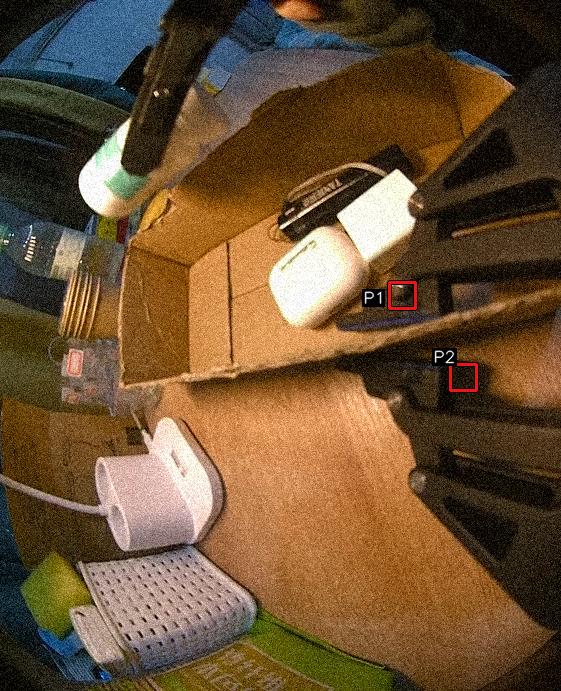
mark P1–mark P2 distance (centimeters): 5.9
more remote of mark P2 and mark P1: mark P2
